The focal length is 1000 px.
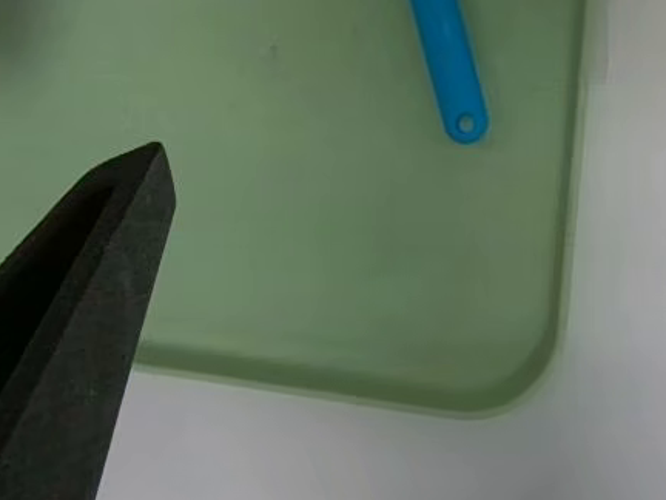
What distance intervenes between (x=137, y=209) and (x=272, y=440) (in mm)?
269

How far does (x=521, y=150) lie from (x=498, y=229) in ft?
0.09

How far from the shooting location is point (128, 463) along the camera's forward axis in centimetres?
39.2

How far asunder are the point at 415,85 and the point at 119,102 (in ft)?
0.36

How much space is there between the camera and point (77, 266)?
0.325ft

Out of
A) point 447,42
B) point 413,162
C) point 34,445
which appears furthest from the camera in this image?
point 413,162

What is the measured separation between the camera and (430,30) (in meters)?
0.31

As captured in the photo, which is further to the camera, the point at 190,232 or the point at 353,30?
the point at 190,232

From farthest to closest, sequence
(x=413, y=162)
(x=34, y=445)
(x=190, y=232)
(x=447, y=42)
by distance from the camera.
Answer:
(x=190, y=232) > (x=413, y=162) > (x=447, y=42) > (x=34, y=445)

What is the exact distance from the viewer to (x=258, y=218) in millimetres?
359

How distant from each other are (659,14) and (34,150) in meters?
0.23

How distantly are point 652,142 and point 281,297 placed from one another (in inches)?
5.48

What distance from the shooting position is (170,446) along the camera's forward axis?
0.39 m

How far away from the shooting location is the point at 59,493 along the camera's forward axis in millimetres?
90

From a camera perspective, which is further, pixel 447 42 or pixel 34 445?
pixel 447 42

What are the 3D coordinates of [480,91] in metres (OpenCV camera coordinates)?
(0.047, -0.049, 0.309)

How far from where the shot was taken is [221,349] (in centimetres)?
37.1

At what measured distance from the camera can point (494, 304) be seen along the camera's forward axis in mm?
333

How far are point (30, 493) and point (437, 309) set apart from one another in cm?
26.4

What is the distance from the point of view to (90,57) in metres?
0.37

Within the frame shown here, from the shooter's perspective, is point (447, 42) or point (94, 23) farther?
point (94, 23)

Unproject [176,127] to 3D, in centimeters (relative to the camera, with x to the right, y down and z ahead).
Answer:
(-5.4, -4.4, 36.5)

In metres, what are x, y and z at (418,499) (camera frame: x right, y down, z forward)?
(0.031, 0.087, 0.353)
